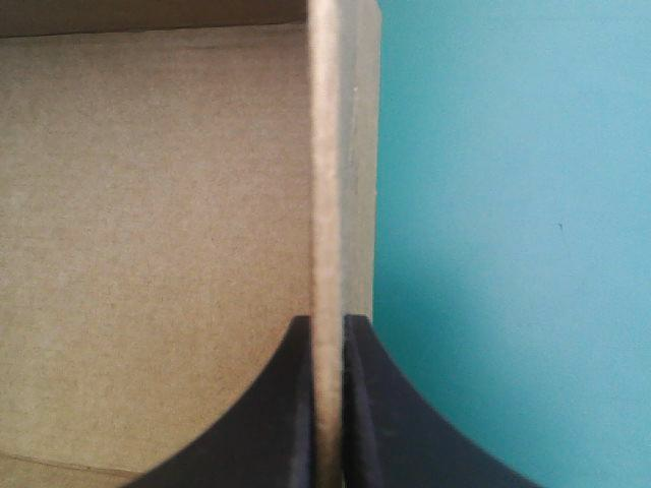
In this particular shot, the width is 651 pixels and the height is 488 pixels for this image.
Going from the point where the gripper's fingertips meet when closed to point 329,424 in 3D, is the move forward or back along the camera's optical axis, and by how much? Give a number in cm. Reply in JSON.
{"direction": "back", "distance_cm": 3.1}

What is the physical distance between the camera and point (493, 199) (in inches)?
13.48

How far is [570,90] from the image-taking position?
0.354 meters

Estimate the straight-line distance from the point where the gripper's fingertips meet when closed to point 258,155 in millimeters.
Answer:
74

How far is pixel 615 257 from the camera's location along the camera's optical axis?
0.310 metres

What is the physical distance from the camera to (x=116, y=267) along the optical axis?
0.177m

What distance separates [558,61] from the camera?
0.363 m

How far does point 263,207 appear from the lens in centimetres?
16.8

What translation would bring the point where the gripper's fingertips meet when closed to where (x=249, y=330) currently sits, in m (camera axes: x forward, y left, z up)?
(0.052, 0.027, -0.006)

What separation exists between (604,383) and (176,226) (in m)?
0.258

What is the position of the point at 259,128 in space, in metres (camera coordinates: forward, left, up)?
(0.166, 0.021, 0.030)

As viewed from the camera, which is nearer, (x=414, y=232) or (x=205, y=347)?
(x=205, y=347)

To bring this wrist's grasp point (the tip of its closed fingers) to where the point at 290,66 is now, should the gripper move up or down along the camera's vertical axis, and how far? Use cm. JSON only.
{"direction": "up", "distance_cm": 8.2}

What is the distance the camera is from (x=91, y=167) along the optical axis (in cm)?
17.7

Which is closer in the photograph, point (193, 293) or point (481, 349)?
point (193, 293)

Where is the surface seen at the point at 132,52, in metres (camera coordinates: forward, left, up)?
(0.172, 0.065, 0.057)

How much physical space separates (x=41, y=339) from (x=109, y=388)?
32mm

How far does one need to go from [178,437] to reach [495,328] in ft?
0.691

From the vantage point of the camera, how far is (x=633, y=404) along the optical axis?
28.3cm

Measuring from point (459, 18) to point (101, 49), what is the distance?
307 mm

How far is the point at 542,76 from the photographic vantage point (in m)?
0.363

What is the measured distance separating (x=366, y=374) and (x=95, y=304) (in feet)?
0.409

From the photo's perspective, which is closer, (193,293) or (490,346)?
(193,293)

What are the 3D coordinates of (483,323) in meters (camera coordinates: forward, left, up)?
(0.321, -0.101, -0.066)

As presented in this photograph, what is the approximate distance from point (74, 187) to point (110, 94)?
0.035 meters
